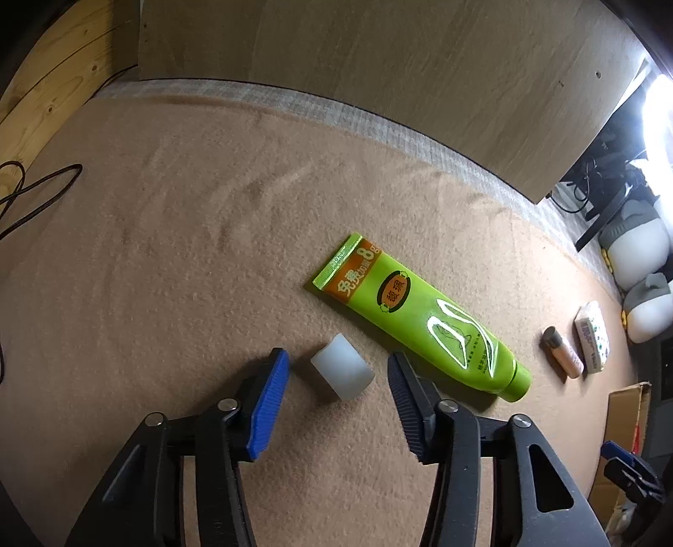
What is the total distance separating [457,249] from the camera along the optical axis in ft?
0.589

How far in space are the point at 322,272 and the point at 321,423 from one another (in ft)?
0.263

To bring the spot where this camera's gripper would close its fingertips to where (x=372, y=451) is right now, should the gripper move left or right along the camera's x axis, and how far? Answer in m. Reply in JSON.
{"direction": "right", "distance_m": 0.018}

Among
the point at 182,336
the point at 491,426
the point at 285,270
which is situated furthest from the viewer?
the point at 285,270

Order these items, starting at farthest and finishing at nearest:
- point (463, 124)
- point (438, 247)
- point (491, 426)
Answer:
1. point (463, 124)
2. point (438, 247)
3. point (491, 426)

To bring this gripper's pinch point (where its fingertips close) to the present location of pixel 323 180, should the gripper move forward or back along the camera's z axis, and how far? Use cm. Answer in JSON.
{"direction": "forward", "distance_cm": 3.8}

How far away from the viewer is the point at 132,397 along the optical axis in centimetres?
9.5

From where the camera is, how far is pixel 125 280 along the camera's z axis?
113mm

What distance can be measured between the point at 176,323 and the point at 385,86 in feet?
0.857

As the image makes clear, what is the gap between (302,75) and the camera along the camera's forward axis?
0.629 ft

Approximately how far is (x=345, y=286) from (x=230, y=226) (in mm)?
76

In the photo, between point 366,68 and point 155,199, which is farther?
point 366,68

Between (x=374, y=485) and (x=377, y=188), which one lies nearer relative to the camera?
(x=374, y=485)

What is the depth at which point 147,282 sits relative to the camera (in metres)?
0.117

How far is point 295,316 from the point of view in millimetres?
133

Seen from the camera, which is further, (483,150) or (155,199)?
(483,150)

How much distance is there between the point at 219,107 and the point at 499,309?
11.55 inches

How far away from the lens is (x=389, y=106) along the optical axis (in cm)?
21.0

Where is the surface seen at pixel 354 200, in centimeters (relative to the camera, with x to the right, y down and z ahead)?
(1.1, -5.9, 16.9)

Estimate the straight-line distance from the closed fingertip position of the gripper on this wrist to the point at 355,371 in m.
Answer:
0.014

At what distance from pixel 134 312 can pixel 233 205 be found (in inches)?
3.43

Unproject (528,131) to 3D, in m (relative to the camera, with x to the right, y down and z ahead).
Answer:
(0.205, -0.168, 0.184)

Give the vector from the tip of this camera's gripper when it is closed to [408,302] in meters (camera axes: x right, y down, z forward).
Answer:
(0.039, -0.026, 0.009)

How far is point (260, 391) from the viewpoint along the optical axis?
8.3 cm

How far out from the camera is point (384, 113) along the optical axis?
0.717 feet

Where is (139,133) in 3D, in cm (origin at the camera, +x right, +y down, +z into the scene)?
(-17.3, -13.4, 14.6)

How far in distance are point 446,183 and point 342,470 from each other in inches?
9.06
